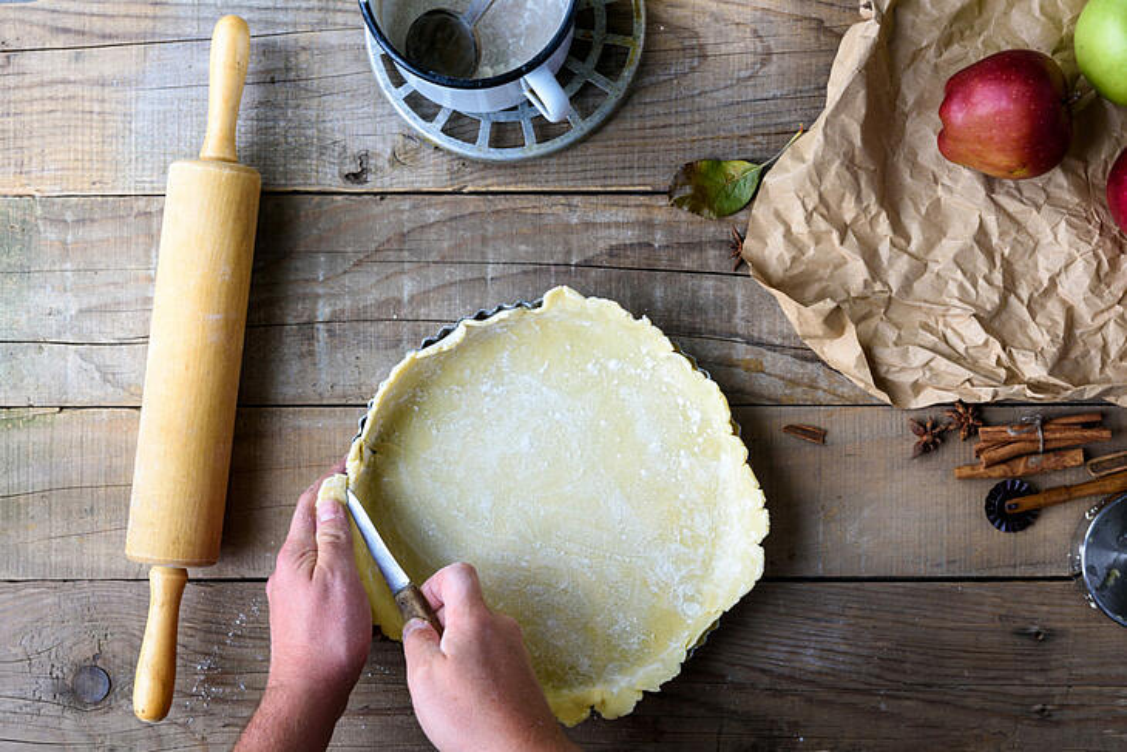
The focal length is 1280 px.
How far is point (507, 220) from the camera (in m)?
0.842
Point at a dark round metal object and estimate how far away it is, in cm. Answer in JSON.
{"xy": [443, 44], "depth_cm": 81.0}
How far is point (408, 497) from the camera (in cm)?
80.8
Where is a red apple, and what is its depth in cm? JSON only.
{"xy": [1007, 115], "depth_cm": 75.8}
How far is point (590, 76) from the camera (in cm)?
83.1
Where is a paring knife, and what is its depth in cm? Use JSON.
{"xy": [391, 569], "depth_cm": 75.3}
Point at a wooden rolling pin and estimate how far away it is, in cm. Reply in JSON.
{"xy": [193, 368], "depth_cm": 78.9}
